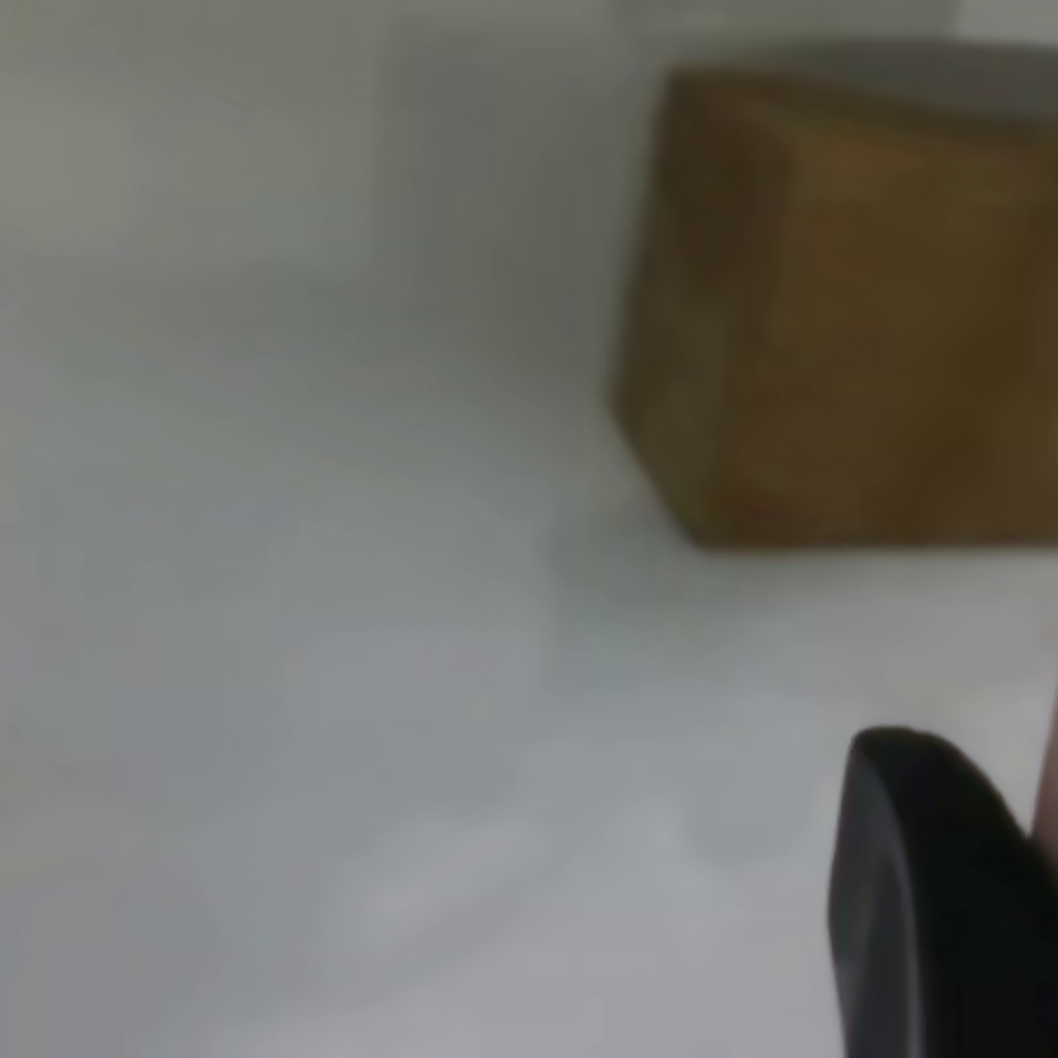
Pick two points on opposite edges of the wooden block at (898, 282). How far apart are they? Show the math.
True size: about 4.7 cm
Edge pixels: (898, 43), (898, 545)
Size in pixels = 545 - 43 = 502 px
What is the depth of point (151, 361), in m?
0.135
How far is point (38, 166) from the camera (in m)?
0.126
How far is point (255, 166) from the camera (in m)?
0.128
